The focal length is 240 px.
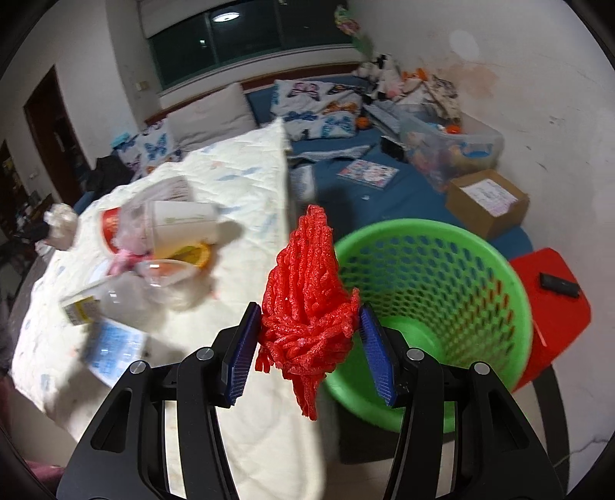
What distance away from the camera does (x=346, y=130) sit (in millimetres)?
1268

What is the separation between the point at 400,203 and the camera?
0.759 meters

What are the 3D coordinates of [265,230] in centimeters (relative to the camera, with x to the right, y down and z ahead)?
(-5.4, -2.1, 28.6)

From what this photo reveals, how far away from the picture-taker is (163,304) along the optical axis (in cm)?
21.9

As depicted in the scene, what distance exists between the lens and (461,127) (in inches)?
31.15

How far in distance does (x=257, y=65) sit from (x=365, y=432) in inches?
99.72

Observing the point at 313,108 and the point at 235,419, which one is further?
the point at 313,108

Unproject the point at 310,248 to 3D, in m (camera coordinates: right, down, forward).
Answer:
(0.000, 0.000, 0.121)

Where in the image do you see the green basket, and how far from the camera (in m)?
(472, 254), 0.274 m

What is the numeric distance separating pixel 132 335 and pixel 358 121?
1536 mm

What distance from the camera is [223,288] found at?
0.236 metres

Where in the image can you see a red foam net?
[307,300]

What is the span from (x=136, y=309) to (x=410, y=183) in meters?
0.904

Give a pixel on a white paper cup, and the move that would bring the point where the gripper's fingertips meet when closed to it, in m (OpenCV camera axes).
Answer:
[180, 227], offset (-0.144, -0.060, 0.105)

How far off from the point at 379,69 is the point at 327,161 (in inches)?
32.27

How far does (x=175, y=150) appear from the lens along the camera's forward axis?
1425mm

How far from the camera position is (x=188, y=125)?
132.7 centimetres

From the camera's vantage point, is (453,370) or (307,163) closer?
(453,370)

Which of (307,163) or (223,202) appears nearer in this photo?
(223,202)

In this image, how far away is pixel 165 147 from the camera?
1.382 meters
